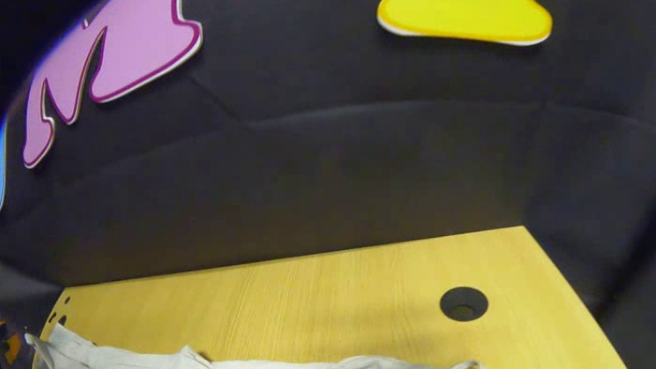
Question: Tell me: the spot at (462,189) or the spot at (407,243), which is nearer the camera?
Answer: The spot at (462,189) is the nearer one.

Question: Tell me: the spot at (459,212) or the spot at (271,314), which is nearer the camera?
Answer: The spot at (271,314) is the nearer one.

Question: Tell me: the spot at (323,39) or the spot at (455,131), which is nearer the camera?
Answer: The spot at (323,39) is the nearer one.

Question: i need the depth for the spot at (204,69)
In inches, please.
Answer: About 10.5 inches from the camera.

